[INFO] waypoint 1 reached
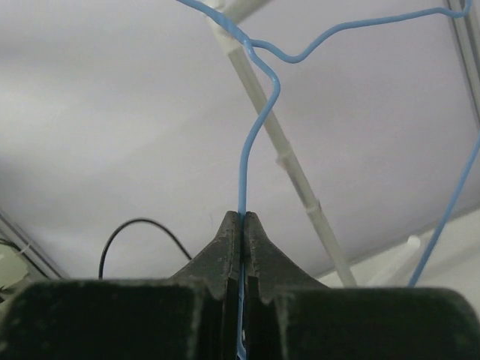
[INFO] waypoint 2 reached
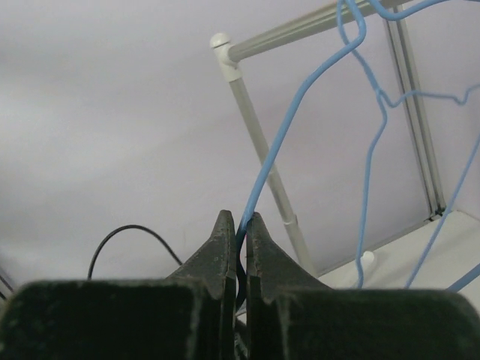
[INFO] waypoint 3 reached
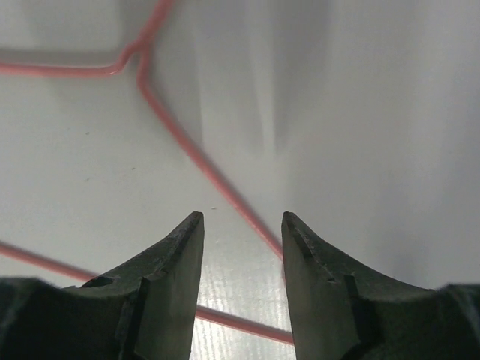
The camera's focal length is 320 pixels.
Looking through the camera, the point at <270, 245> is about 189 millimeters away.
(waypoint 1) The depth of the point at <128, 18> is 587 millimeters.
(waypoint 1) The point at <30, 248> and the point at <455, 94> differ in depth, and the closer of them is the point at <455, 94>.
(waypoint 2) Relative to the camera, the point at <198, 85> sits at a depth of 674 millimeters.
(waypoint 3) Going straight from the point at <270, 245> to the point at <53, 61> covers 142 millimeters.
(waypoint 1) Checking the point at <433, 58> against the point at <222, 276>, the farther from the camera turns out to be the point at <433, 58>.
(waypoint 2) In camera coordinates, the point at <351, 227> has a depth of 836 millimeters.
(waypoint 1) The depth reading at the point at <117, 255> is 791 millimeters.
